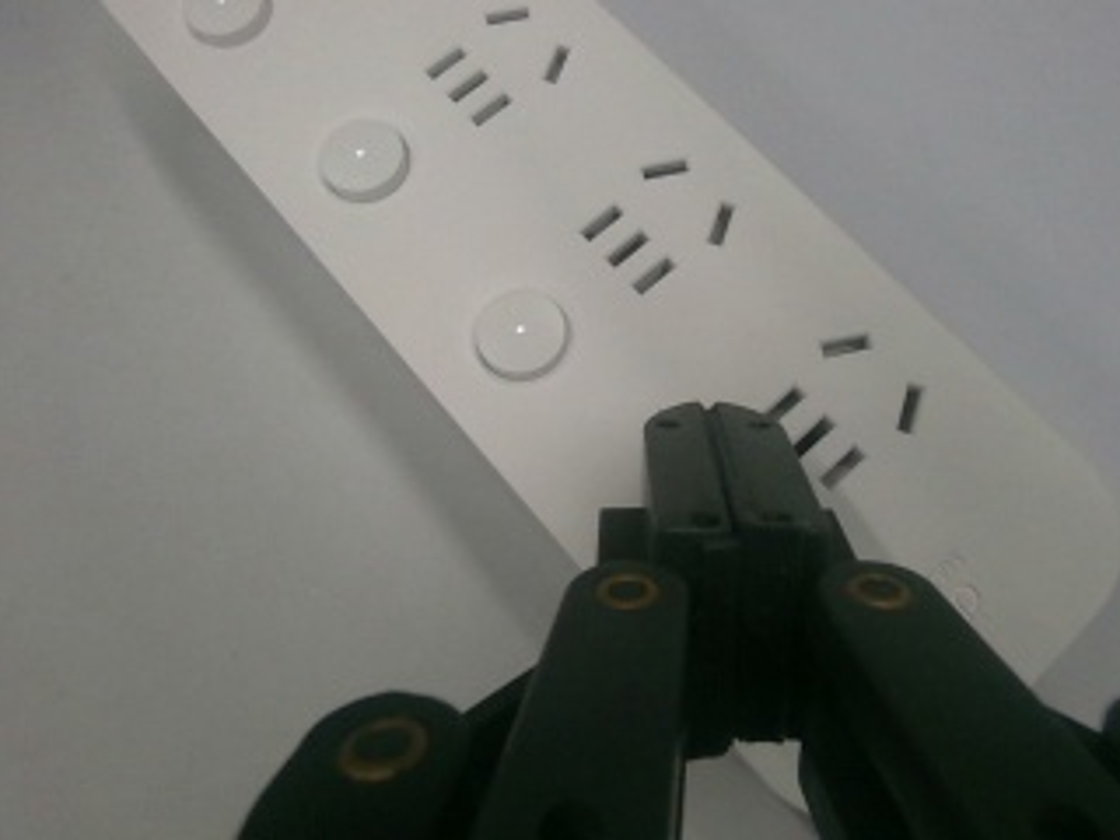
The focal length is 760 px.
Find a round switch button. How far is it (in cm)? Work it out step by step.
Location: (519, 330)
Edge pixels: (490, 367), (554, 303)
Size in the image = sqrt((554 - 490)^2 + (367 - 303)^2) = 91 px
Actual size ≈ 1.4 cm
Depth = focal length * actual size / size in the image = 760 * 1.4 / 91 = 11.7 cm
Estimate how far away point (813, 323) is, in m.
0.12
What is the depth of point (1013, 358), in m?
0.15
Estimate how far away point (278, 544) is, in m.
0.14
